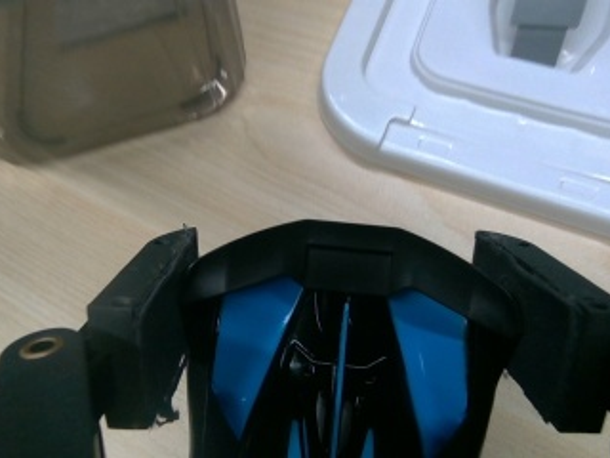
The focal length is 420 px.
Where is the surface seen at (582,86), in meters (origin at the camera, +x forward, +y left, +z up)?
(0.168, -0.112, 0.057)

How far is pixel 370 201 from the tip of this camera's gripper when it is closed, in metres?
0.061

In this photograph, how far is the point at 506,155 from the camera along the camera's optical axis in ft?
0.528

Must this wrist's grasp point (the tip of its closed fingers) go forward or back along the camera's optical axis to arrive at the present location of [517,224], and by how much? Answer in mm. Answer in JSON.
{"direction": "forward", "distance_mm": 45}

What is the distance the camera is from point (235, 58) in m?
0.191

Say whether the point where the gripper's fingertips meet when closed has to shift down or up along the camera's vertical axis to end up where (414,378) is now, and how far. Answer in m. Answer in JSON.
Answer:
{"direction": "down", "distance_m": 0.021}

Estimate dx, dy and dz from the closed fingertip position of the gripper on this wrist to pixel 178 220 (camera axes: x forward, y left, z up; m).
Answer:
(0.062, 0.061, 0.010)

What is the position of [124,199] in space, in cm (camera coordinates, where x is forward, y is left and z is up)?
(18.1, 7.9, 1.3)

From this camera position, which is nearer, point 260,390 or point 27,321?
point 260,390

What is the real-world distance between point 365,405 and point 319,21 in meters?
0.186

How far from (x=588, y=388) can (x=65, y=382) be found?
78mm

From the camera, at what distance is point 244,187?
0.176 metres

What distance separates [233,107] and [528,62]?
129 millimetres

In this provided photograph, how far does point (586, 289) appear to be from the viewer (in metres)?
0.070

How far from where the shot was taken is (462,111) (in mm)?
171

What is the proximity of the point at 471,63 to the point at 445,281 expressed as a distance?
13.7cm

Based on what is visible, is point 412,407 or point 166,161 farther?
point 166,161

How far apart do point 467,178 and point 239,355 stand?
0.120 m

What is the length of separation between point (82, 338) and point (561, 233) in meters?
0.160

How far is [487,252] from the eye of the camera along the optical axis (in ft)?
0.297

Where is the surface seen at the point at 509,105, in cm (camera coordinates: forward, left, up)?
(16.9, -8.3, 5.0)

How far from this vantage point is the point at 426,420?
0.240 ft

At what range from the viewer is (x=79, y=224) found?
7.03 inches

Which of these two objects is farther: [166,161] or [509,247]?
[166,161]

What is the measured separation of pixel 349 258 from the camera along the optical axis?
76mm
